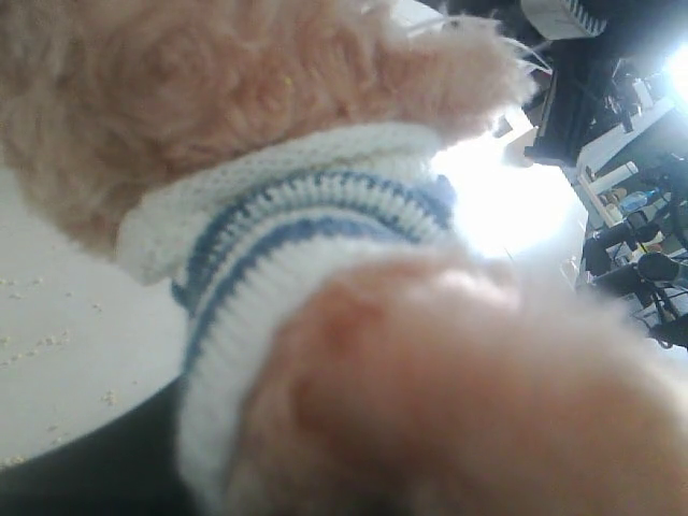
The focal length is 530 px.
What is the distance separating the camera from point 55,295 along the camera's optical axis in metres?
0.246

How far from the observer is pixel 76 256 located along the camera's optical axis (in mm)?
264

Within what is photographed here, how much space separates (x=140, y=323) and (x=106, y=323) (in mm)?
18

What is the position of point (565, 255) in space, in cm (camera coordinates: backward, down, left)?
(-119.9, 4.8, -50.5)

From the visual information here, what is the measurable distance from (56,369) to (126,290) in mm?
55

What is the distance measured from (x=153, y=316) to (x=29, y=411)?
0.076m

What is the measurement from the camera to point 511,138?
4.807ft

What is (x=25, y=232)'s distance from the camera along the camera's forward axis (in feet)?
0.821

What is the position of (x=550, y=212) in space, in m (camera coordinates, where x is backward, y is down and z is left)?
(-1.344, -0.055, -0.528)

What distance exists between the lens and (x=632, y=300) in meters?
1.052

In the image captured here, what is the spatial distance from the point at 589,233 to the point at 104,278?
1.588 meters

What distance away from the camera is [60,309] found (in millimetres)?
244

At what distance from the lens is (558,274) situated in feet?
3.416

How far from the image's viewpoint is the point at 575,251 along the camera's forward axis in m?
1.326

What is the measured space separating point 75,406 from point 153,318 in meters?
0.061

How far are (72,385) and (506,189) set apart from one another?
3.235ft

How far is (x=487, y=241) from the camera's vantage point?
0.806m

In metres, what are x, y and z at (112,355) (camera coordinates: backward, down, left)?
(-0.252, 0.057, 0.109)
